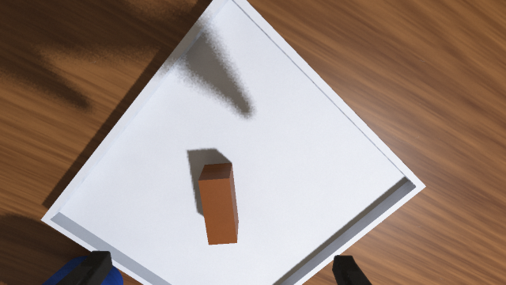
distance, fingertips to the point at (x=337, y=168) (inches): 5.1
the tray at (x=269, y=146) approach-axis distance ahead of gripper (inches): 3.9
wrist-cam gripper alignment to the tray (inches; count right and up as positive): 1.1, 0.8
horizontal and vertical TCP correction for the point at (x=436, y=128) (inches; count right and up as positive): 6.3, 1.3
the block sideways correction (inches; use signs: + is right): -0.4
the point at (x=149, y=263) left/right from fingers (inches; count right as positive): -3.2
